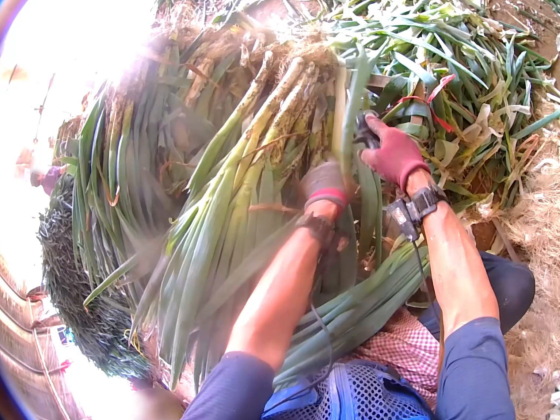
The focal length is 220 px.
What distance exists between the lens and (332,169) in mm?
373

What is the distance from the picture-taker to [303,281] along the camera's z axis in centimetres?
28.9

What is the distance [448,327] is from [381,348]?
0.620ft

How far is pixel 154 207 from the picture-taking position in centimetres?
43.5

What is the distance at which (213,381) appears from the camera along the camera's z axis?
0.613 ft

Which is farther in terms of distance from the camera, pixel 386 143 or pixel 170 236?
pixel 170 236

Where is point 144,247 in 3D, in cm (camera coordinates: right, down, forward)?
(-30.7, 8.1, 42.9)

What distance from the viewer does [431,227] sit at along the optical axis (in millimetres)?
247

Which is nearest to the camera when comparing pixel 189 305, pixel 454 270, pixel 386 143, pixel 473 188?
pixel 454 270

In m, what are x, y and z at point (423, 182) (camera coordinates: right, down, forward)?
(0.196, -0.038, 0.262)

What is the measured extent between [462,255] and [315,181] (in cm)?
25.7

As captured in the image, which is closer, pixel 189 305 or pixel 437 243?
pixel 437 243

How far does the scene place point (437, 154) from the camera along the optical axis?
1.608ft

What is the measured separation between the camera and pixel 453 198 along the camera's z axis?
575 mm

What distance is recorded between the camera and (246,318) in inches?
10.12

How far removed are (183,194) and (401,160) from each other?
421mm

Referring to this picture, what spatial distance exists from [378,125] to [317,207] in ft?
0.566

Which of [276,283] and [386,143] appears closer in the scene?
[276,283]

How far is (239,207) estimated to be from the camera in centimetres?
37.2

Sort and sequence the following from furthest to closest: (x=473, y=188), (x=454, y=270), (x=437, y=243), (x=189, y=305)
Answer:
1. (x=473, y=188)
2. (x=189, y=305)
3. (x=437, y=243)
4. (x=454, y=270)

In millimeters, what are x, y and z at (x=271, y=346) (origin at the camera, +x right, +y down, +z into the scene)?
(-16, 165, 237)

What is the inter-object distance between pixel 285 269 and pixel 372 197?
0.255 m

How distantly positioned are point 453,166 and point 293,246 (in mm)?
595
